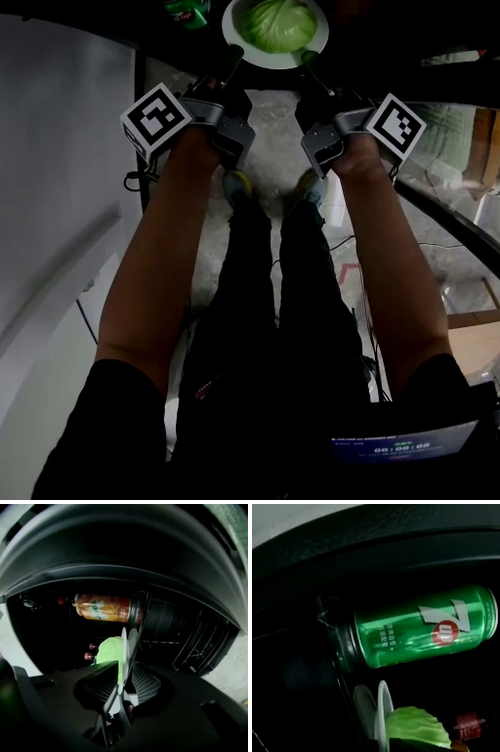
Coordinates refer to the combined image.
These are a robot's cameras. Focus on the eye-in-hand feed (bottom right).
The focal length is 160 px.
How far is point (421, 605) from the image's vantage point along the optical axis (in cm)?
10.8

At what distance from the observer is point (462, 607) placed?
106 mm

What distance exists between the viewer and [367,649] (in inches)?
4.40

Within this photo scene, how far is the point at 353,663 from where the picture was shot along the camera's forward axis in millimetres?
116

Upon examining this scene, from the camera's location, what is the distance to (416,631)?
10.7cm
